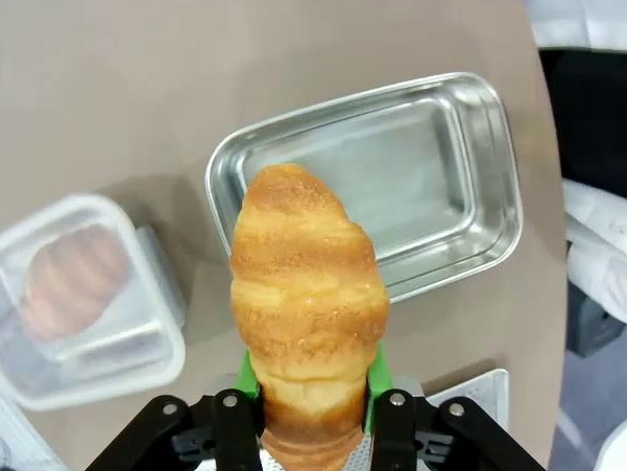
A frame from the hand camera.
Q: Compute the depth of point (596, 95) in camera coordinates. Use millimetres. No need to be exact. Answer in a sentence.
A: Measured from the camera, point (596, 95) is 251 mm away.
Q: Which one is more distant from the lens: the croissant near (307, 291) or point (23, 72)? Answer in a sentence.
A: In terms of distance to the camera, between the croissant near (307, 291) and point (23, 72) the larger belongs to point (23, 72).
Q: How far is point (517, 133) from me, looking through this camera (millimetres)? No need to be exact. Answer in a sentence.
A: The camera is separated from point (517, 133) by 264 mm.
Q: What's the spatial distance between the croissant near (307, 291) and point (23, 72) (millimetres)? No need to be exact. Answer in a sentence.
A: A straight line from the croissant near (307, 291) to point (23, 72) would be 293 mm long.
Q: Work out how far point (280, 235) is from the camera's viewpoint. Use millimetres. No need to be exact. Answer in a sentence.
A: The camera sees point (280, 235) at a depth of 108 mm.
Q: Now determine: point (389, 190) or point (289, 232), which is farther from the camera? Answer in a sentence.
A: Ranking point (389, 190) and point (289, 232) by depth, the farther comes out as point (389, 190).
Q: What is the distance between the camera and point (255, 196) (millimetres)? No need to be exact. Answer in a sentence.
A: The image puts point (255, 196) at a depth of 116 mm.
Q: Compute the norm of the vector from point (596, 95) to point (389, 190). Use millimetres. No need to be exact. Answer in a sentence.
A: The Euclidean distance from point (596, 95) to point (389, 190) measures 218 mm.
